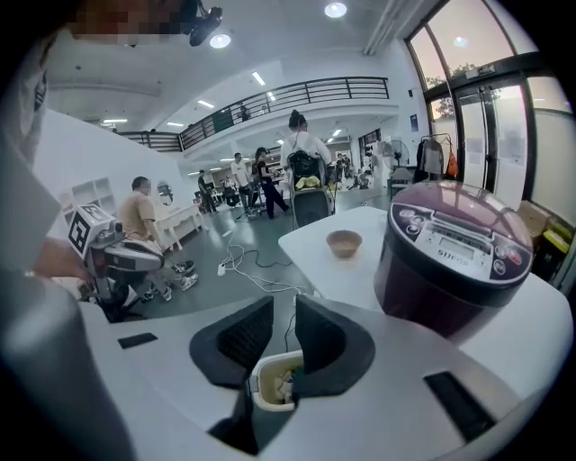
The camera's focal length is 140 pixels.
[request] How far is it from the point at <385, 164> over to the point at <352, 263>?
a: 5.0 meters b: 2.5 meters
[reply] a
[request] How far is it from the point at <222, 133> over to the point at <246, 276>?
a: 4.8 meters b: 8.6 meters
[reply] a
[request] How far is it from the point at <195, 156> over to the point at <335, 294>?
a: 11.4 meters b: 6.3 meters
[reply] b
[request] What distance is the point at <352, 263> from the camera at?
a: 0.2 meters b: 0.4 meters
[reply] b
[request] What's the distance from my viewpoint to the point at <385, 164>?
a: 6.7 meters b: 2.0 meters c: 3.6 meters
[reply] c
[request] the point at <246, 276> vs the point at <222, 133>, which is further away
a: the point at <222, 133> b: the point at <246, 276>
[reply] a
